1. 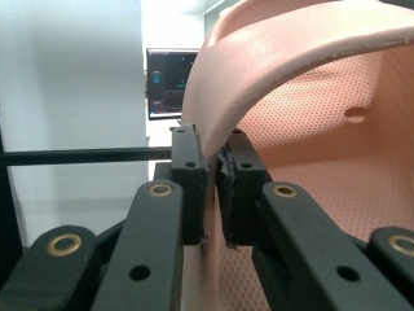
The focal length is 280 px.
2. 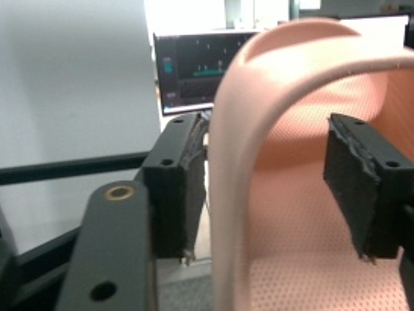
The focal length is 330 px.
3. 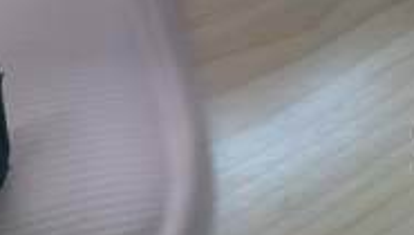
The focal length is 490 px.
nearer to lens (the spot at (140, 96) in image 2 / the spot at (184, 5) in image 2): spot at (140, 96) in image 2
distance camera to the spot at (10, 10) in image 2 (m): 1.29
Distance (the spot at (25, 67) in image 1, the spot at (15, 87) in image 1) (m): 0.11
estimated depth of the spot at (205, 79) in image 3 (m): 0.16
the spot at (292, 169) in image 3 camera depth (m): 0.15
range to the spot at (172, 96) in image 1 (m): 1.48
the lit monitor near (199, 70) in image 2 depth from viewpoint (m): 1.49
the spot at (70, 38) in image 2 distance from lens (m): 1.35
